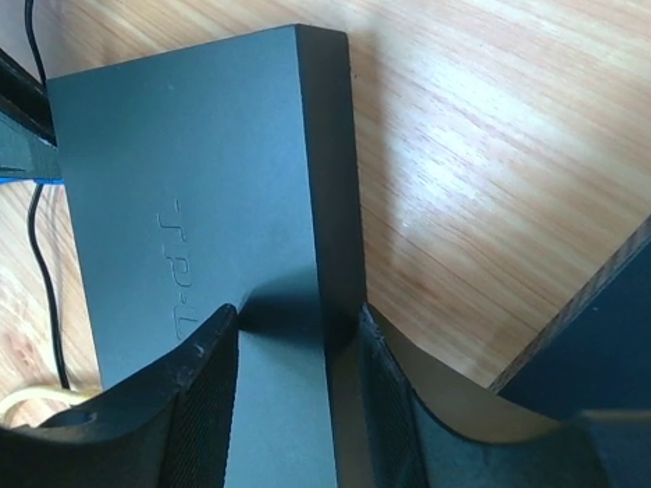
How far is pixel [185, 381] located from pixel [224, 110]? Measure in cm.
7.3
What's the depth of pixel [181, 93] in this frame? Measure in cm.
14.1
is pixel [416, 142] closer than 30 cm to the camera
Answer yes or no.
Yes.
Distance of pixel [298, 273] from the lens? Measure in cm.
13.4
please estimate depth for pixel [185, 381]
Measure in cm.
8.9
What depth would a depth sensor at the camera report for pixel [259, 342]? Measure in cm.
14.6
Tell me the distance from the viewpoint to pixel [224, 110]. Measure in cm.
13.5
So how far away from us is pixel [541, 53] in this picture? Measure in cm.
12.0
